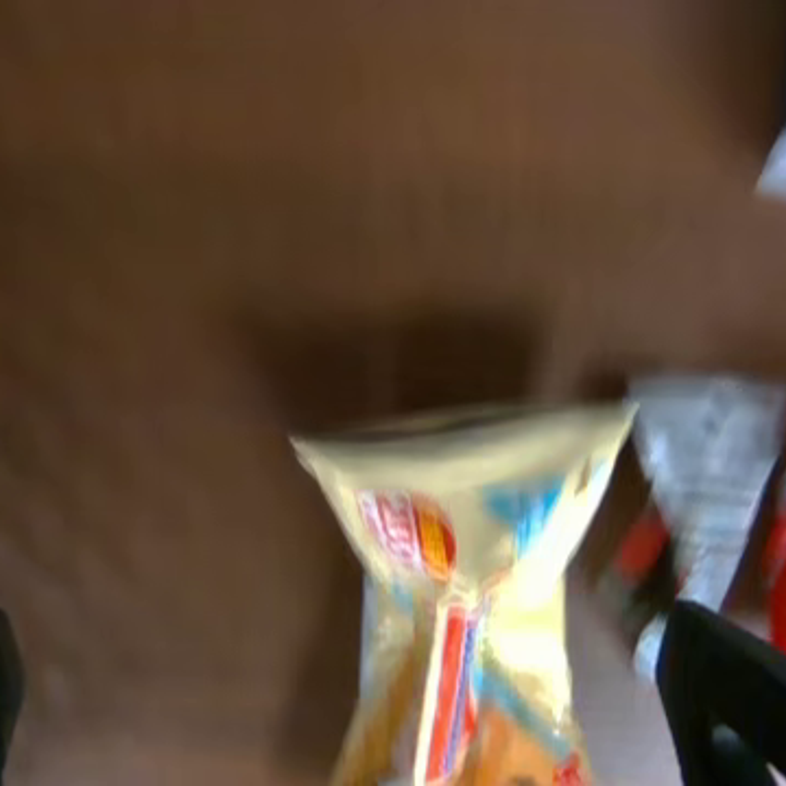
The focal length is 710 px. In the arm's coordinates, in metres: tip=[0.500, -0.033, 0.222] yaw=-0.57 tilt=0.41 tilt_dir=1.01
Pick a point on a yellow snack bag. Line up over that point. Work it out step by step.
Yellow snack bag: at (461, 494)
Spot straight below the gripper: (343, 467)
Offset right in the picture: about 0.044 m
Offset up in the picture: about -0.009 m
Picture right, in the arm's axes = (cos(yaw), sin(yaw)) = (cos(-0.57), sin(-0.57)) = (0.842, -0.540)
Picture up, in the arm's axes = (-sin(yaw), cos(yaw)) = (0.540, 0.842)
Move = offset right * picture right + offset up * picture up = 0.044 * (0.842, -0.540) + (-0.009) * (0.540, 0.842) = (0.032, -0.031) m
Goal = tip + move = (0.500, -0.033) + (0.032, -0.031) = (0.532, -0.064) m
Distance to move = sqrt(0.032^2 + (-0.031)^2) = 0.045 m
Lined up already (within 0.02 m)? 0.045 >= 0.02, so no
